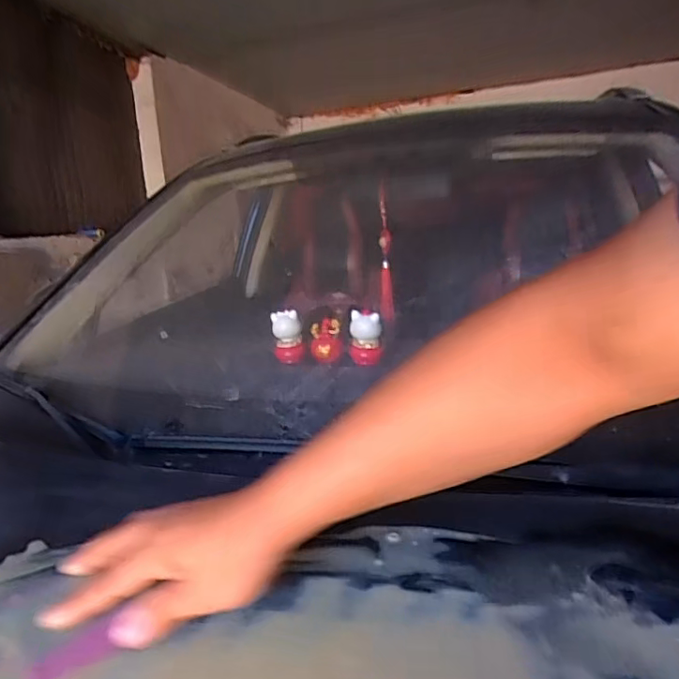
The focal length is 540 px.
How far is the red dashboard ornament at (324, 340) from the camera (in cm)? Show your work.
Opposite edges: (326, 316), (326, 363)
Physical size: about 7.7 cm
Size in the image = 363 - 316 = 47 px
Distance = focal length * physical size / size in the image = 540 * 7.7 / 47 = 88.5 cm
